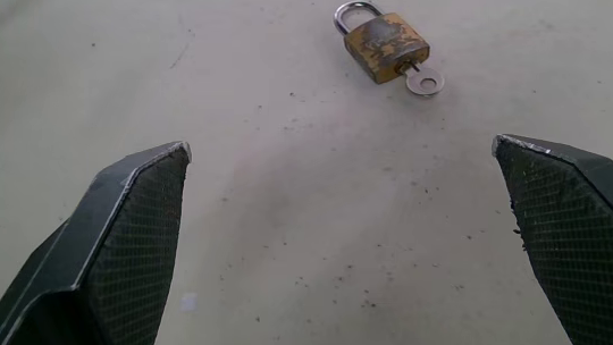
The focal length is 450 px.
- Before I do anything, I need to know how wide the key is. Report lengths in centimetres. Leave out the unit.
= 1.5
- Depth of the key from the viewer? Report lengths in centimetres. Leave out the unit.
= 16.0
